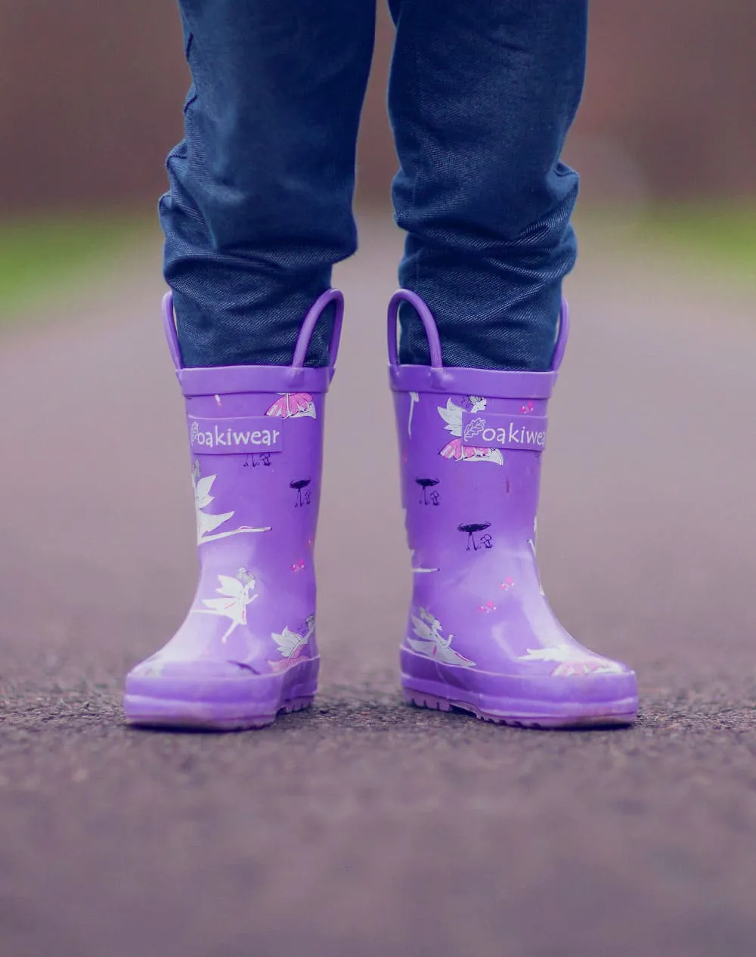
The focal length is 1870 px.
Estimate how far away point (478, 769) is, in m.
0.923
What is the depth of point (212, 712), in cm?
98.2
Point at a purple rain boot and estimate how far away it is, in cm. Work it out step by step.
Location: (246, 546)
Edge pixels: (219, 726), (326, 293)
Size in the image = √((326 − 219)² + (726 − 293)²) = 446 px
Real size ≈ 25.0 cm
Depth = focal length × real size ÷ size in the image = 1870 × 25.0 ÷ 446 = 104.8 cm
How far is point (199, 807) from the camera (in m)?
0.880
